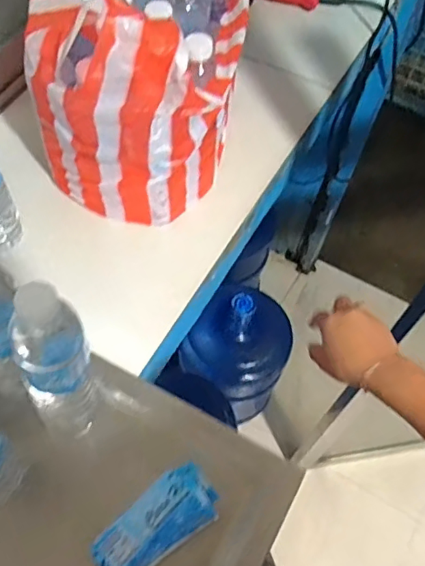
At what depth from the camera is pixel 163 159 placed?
1.958 ft

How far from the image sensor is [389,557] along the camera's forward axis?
1278 mm

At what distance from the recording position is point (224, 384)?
1.14m

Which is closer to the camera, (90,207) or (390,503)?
(90,207)

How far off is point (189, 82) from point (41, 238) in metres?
0.29

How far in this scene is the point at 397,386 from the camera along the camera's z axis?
1.614 feet

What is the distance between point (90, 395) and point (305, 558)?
104.4cm

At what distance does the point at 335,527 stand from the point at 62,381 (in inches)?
45.94

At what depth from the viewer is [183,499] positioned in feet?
1.54

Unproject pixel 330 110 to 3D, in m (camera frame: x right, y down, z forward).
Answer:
(0.190, -0.279, 0.909)

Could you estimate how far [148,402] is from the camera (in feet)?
1.77

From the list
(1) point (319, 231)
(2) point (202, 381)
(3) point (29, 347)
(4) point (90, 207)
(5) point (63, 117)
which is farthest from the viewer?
(1) point (319, 231)

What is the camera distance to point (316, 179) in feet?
4.84

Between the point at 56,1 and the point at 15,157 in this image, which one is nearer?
the point at 56,1

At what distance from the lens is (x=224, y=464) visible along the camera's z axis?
1.685ft

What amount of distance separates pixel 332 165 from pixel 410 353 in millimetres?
735

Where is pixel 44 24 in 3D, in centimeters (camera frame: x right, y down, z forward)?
(-17.7, -26.7, 55.7)

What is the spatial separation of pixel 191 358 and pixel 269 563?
0.56 metres

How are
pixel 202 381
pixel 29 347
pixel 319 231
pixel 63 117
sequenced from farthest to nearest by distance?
pixel 319 231
pixel 202 381
pixel 63 117
pixel 29 347

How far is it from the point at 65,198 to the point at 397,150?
1.44m

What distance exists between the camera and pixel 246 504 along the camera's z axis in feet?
1.63

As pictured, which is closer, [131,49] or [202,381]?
[131,49]

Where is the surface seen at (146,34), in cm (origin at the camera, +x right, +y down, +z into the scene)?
(-6.3, -22.8, 50.5)
